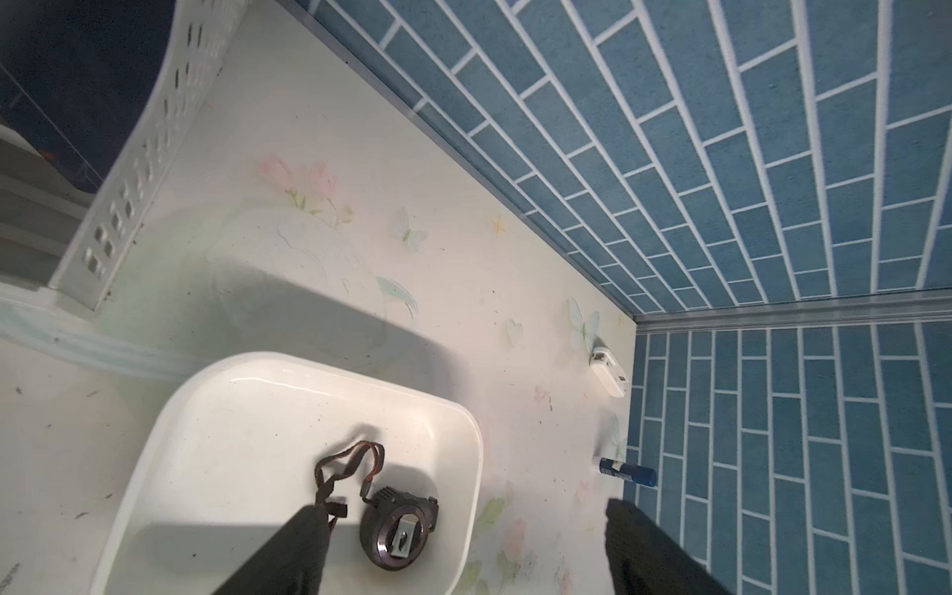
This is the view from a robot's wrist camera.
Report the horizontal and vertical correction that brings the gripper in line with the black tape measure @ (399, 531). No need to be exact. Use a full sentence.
Depth aside, aligning with the black tape measure @ (399, 531) needs a move of 58 millimetres left and 201 millimetres down.
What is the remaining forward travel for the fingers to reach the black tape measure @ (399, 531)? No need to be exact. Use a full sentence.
The gripper's remaining advance to be level with the black tape measure @ (399, 531) is 121 millimetres.
